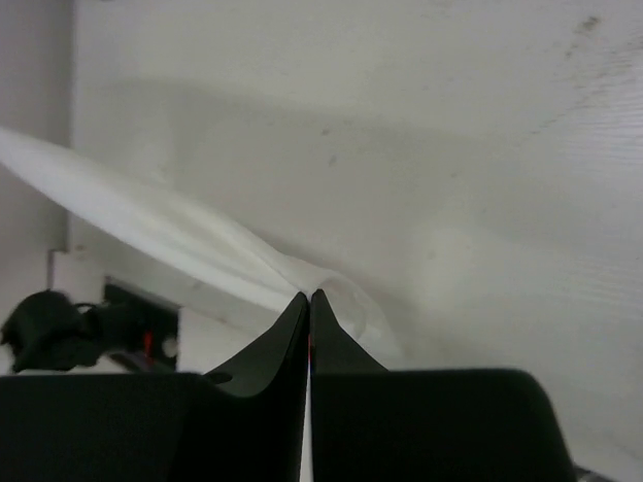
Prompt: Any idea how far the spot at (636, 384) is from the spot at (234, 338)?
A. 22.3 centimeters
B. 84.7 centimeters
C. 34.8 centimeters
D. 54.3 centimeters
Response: C

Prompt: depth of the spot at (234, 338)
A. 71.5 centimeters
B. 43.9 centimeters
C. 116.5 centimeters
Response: B

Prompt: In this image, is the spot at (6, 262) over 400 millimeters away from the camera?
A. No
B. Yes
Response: B

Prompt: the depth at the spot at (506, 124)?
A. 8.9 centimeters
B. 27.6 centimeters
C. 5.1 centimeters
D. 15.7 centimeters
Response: B

